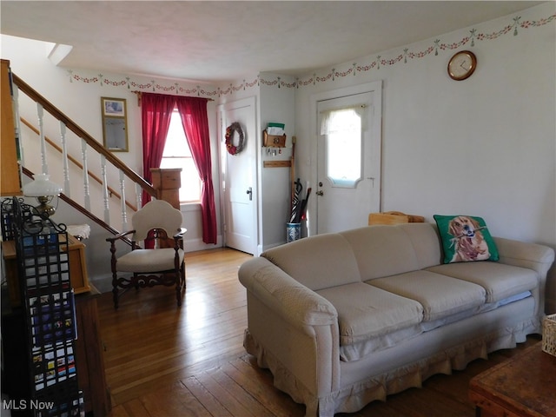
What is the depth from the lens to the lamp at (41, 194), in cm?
209.0
